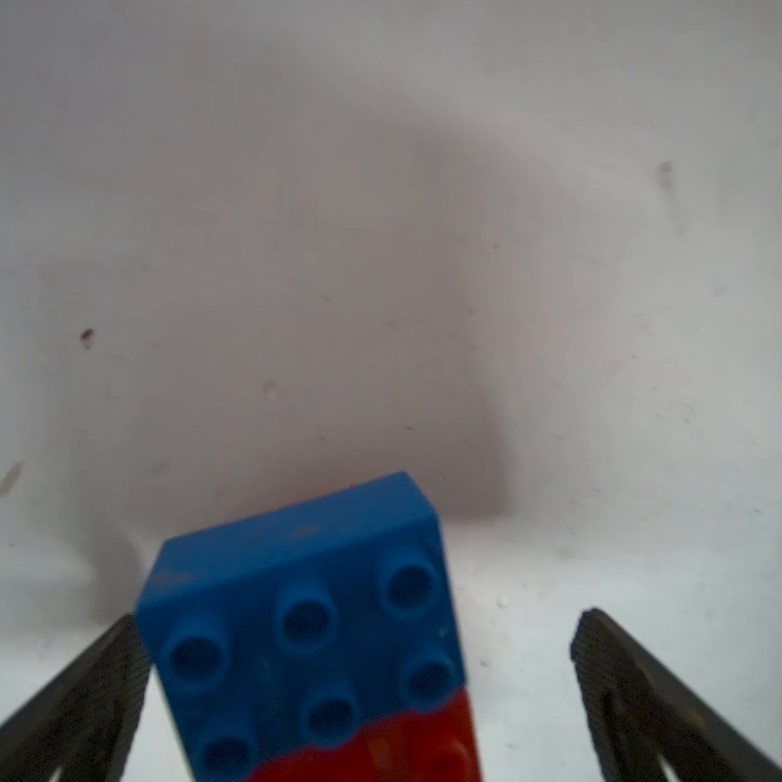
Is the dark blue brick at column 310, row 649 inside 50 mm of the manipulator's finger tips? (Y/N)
Y
